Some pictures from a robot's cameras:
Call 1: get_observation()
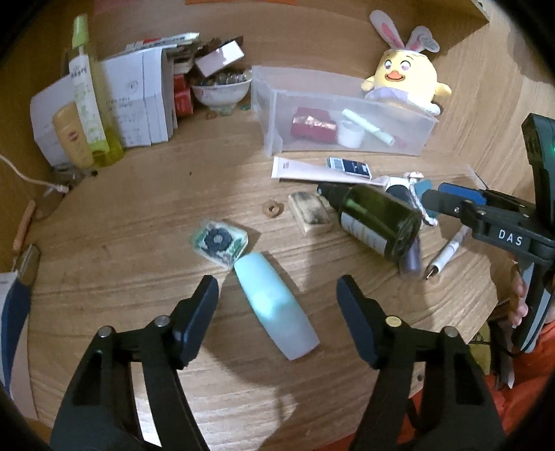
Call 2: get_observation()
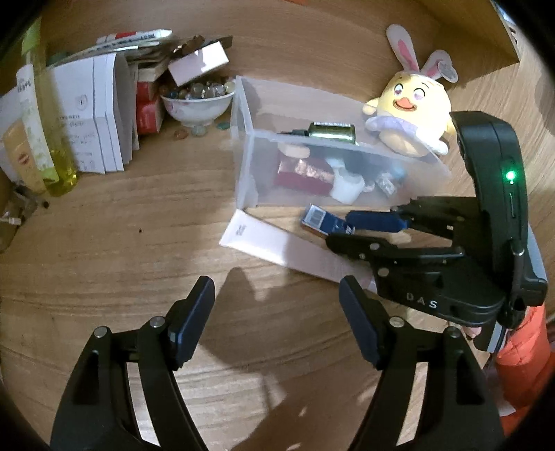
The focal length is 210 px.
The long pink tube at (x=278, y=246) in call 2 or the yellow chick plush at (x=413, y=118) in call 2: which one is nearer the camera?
the long pink tube
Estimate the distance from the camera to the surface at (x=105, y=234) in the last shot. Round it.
14 centimeters
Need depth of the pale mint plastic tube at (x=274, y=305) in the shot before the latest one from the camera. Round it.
11 centimeters
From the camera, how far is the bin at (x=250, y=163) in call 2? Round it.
14 centimeters
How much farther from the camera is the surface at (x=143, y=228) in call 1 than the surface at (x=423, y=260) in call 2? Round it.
5 centimeters
